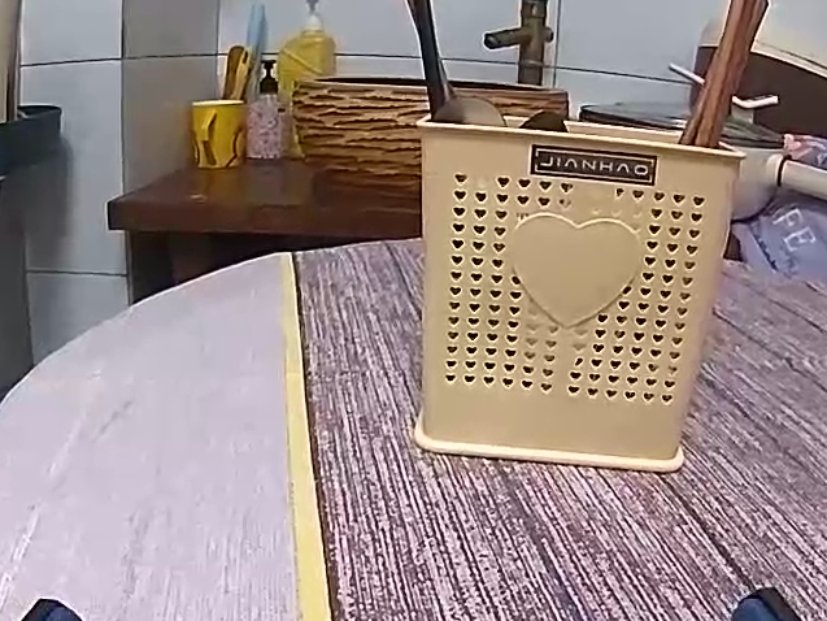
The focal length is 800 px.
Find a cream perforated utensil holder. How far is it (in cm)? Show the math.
Pixel: (574, 256)
Endpoints: (423, 285), (712, 304)
Apparent span = sqrt((712 - 423)^2 + (304 - 285)^2) = 290 px
True span ≈ 13.1 cm
Distance from the camera = focal length * true span / apparent span = 800 * 13.1 / 290 = 36.1 cm
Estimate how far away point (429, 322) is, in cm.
36.3
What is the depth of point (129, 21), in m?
0.947
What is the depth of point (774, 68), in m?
1.027
